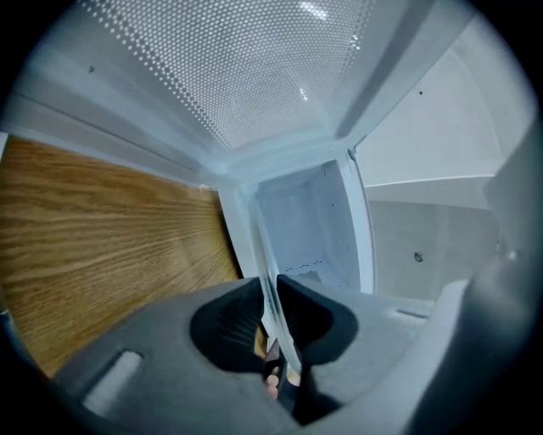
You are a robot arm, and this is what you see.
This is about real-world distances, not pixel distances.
Operator: How far is the spot at pixel (286, 223) away from the spot at pixel (246, 315)?
Robot: About 37.7 centimetres
Operator: The spot at pixel (345, 279) is how far from the camera?
Robot: About 27.1 centimetres
Operator: By how much does the camera's distance to the spot at pixel (226, 217) exceed its distance to the spot at pixel (325, 105)?
Robot: About 11.7 centimetres
